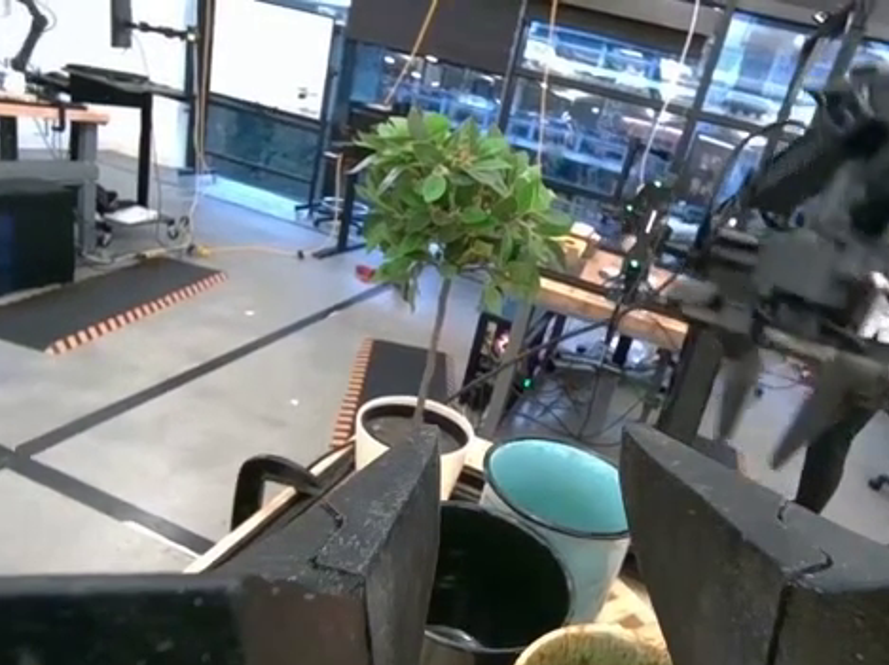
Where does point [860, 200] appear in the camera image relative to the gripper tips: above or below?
above

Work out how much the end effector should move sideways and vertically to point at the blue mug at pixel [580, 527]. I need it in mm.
right 59 mm; down 198 mm

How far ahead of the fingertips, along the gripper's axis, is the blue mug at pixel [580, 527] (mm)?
around 247 mm

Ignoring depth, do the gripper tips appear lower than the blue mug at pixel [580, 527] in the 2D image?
no

